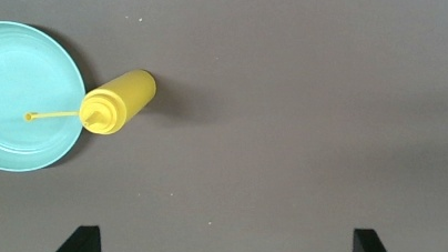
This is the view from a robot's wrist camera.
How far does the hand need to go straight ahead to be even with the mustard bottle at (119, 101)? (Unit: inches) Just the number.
10.8
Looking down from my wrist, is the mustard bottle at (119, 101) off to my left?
Yes.
